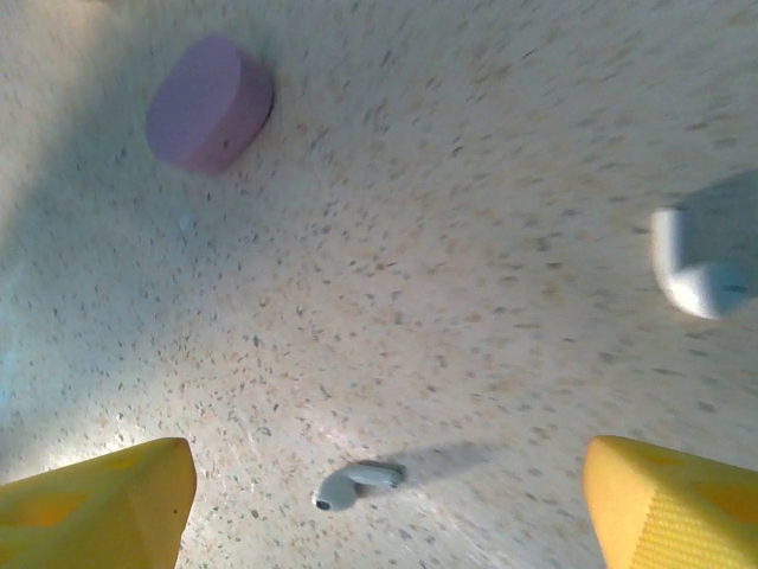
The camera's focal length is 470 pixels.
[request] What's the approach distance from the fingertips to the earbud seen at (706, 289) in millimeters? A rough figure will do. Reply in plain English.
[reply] Along where the gripper points, the separation between its tips and the earbud seen at (706, 289) is 39 mm.
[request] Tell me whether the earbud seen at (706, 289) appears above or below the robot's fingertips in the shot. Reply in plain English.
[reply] The earbud seen at (706, 289) appears above the robot's fingertips in the shot.
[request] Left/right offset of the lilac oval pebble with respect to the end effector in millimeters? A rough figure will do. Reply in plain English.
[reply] I need to move sideways to line up with the lilac oval pebble, and the move is 70 mm to the left.
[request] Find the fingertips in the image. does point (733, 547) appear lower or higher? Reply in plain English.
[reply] Point (733, 547) is lower in the image.
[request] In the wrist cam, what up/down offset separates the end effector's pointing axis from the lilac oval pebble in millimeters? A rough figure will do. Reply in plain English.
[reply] Viewed through the wrist-mounted camera, the lilac oval pebble is displaced vertically from the gripper's boresight by 56 mm up.
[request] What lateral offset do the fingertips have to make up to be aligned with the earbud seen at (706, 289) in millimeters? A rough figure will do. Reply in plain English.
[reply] The sideways correction needed to align the end effector with the earbud seen at (706, 289) is 83 mm to the right.
